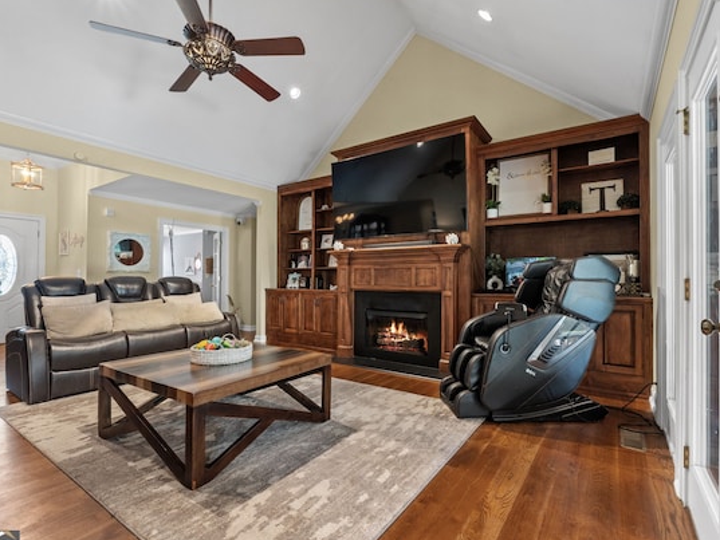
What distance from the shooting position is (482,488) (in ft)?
6.02

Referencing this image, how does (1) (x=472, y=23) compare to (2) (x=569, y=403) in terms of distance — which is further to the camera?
(1) (x=472, y=23)

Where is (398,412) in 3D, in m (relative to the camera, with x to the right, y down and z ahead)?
(0.30, 1.10, 2.87)

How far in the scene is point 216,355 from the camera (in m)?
2.41

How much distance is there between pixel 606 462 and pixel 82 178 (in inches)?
308

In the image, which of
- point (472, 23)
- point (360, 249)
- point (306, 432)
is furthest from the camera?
point (360, 249)

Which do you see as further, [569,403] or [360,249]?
[360,249]

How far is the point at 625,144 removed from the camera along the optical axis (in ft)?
12.0

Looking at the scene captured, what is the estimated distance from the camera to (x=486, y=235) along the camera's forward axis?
4297 mm

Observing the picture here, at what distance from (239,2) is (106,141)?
84.1 inches

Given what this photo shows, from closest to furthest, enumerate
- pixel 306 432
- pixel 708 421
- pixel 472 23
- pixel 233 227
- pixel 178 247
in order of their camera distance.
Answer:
1. pixel 708 421
2. pixel 306 432
3. pixel 472 23
4. pixel 233 227
5. pixel 178 247

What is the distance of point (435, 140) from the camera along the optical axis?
4.23m

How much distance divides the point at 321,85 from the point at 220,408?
4.36m

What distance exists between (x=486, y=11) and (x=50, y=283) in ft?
16.3

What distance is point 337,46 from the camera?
182 inches

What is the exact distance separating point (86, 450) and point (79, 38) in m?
3.44

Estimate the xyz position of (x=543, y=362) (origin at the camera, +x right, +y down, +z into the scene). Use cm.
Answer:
(127, 64, 256)

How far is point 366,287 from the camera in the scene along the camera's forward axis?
4.59 m

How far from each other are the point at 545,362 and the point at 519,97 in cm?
324

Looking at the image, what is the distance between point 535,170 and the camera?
4.01 m

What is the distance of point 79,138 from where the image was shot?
4.07m

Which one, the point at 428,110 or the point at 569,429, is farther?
the point at 428,110

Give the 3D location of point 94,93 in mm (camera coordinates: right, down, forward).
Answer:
(-2664, -1780, 3771)
